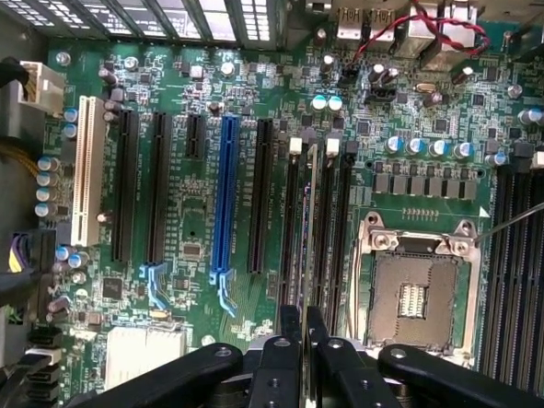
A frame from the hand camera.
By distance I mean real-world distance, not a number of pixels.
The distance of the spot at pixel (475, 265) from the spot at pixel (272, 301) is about 12 cm.
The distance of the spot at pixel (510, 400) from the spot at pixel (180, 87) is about 21 cm.
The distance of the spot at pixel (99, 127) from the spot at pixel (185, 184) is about 6 cm.
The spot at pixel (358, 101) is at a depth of 22 cm.
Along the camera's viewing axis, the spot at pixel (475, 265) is 21 cm out.
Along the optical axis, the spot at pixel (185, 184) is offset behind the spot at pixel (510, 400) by 14 cm.
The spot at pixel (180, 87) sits 22 cm from the camera.
